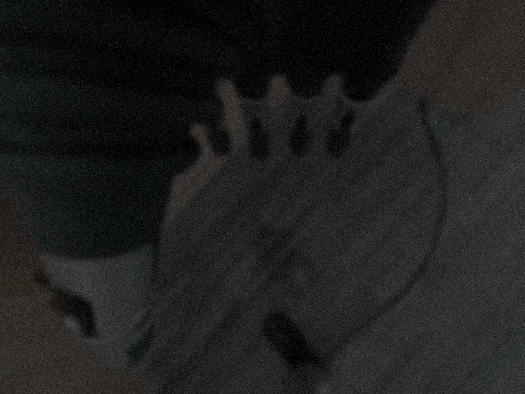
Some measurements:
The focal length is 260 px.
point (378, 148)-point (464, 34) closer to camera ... point (464, 34)
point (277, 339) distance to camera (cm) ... 57.5
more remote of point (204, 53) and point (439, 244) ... point (439, 244)
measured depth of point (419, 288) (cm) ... 56.2
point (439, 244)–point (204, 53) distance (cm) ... 68.4
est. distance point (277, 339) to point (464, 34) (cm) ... 68.0
